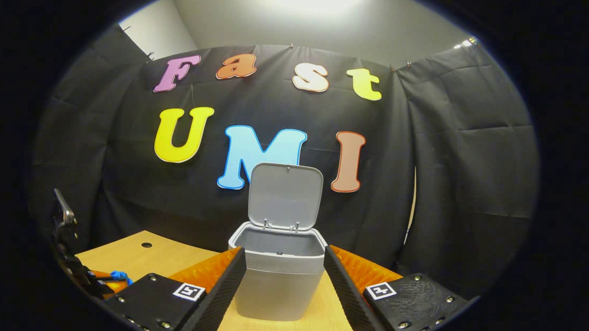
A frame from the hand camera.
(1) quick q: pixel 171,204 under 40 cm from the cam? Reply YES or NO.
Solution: NO
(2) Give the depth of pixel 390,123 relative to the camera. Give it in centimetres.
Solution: Approximately 74.6 cm
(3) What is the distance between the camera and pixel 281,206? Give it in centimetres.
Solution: Approximately 43.9 cm
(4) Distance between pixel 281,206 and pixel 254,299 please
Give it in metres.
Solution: Approximately 0.279 m
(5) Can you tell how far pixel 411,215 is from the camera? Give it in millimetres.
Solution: Approximately 666 mm
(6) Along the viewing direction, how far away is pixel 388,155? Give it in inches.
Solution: Approximately 28.9 in
